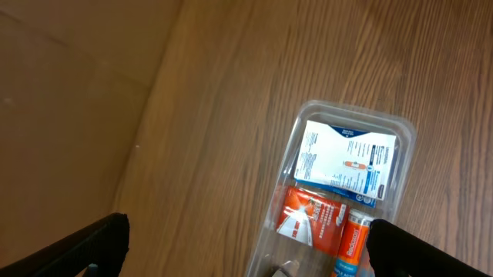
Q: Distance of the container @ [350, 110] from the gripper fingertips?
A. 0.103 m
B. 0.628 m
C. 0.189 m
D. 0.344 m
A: D
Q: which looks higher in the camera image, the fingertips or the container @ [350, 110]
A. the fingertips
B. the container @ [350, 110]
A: B
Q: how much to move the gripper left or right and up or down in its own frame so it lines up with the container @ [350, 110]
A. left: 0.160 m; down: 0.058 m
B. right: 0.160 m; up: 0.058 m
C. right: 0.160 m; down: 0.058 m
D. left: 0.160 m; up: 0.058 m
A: C
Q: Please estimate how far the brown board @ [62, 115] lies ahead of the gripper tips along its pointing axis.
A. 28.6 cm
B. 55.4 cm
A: A
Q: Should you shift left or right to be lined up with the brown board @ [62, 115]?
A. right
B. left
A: B
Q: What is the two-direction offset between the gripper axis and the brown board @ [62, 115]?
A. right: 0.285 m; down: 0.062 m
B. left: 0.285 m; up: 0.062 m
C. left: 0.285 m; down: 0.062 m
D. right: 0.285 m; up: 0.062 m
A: C
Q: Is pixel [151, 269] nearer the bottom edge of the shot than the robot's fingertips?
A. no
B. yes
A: B
